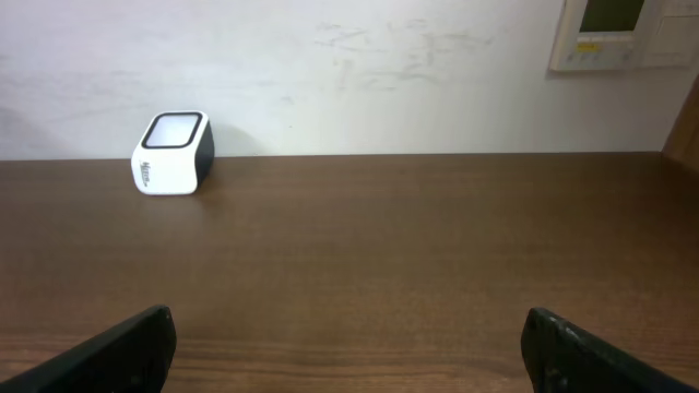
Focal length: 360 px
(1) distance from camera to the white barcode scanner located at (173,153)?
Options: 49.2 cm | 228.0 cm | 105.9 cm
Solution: 49.2 cm
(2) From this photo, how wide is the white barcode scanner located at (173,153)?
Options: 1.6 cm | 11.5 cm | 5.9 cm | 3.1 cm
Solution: 11.5 cm
